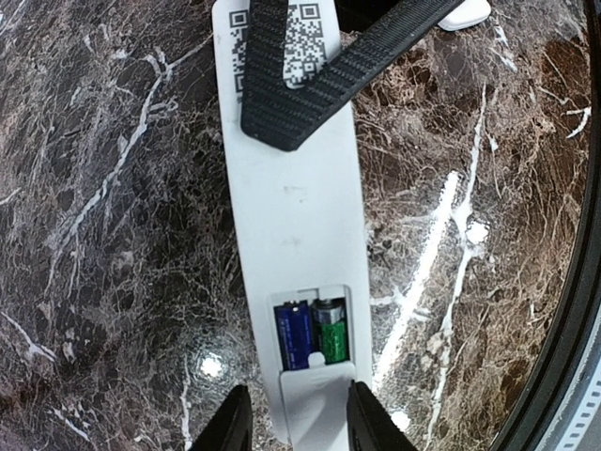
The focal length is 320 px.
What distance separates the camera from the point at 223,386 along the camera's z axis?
0.18 metres

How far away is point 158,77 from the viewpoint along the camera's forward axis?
7.61 inches

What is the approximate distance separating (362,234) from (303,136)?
0.100 feet

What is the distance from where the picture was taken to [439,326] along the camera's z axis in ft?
0.61

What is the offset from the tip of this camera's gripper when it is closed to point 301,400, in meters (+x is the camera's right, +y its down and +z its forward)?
(0.001, 0.002, 0.001)

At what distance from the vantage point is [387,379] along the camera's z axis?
7.24 inches

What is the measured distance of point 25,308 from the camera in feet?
0.62

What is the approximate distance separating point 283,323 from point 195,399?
5.57 inches

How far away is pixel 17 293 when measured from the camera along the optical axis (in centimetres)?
18.9

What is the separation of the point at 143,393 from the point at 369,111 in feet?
0.79

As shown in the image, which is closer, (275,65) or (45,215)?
(275,65)

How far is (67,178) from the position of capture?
192 millimetres

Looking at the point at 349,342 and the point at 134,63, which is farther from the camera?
the point at 134,63

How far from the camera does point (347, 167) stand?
83 mm

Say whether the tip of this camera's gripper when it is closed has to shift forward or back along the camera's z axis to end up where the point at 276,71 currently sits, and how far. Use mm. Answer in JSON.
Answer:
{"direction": "back", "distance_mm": 19}

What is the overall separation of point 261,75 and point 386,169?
0.433 feet

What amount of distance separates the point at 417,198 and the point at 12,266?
0.31 metres

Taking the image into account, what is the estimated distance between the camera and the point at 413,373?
18.4 centimetres

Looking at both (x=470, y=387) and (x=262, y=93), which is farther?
(x=470, y=387)

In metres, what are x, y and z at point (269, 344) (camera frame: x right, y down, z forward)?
(-0.007, 0.035, 0.091)

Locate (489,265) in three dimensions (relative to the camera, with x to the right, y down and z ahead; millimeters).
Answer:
(131, 26, 185)

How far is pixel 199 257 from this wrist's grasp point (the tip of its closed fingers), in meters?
0.12

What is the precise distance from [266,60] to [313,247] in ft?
0.16

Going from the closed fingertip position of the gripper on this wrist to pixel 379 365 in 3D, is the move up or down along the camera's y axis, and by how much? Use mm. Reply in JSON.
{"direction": "down", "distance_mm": 32}

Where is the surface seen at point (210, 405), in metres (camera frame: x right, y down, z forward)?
(-0.053, 0.117, 0.185)
